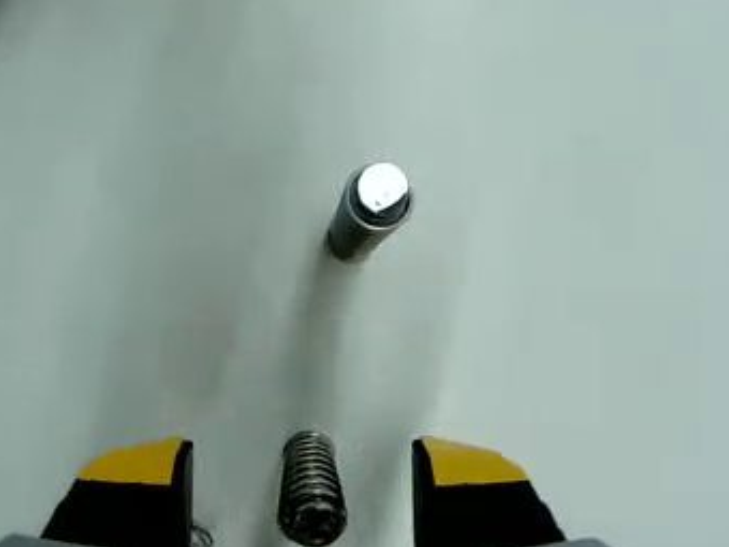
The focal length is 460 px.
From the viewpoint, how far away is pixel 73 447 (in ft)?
0.435

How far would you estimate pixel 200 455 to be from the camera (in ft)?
0.460

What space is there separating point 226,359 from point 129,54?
0.418 feet

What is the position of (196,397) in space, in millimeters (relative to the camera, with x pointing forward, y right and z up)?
(142, -56, -43)

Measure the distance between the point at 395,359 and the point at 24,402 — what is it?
140mm

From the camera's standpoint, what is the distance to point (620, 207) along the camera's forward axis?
0.174 metres

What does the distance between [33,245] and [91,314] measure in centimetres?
3.7

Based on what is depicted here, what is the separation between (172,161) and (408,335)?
0.342 feet

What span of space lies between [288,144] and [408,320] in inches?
2.96

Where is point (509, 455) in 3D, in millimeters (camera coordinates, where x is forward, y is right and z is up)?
(156, 56, -69)

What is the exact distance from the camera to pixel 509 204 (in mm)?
165

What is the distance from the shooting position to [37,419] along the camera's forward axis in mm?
131

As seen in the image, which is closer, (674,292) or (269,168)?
(269,168)

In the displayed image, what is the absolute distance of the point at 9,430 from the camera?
0.420 feet

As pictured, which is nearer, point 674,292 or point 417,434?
point 417,434

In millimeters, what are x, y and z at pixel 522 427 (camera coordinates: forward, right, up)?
(157, 61, -59)

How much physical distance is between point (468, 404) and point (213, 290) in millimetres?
98

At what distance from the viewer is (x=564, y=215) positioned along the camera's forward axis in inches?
6.64

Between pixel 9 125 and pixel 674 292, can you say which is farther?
pixel 674 292

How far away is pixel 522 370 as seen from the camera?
160 mm

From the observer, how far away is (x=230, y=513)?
5.48 inches
